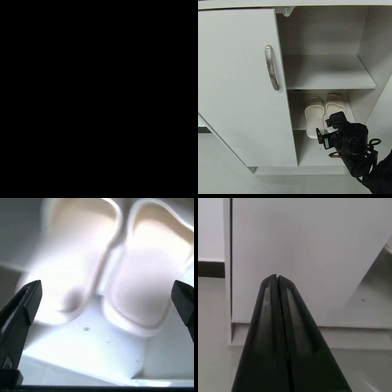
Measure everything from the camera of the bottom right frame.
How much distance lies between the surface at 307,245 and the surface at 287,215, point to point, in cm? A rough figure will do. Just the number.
7
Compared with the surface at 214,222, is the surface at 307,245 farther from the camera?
No.
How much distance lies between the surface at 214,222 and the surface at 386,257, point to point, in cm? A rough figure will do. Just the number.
59
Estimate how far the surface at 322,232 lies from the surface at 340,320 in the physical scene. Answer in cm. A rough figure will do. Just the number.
33
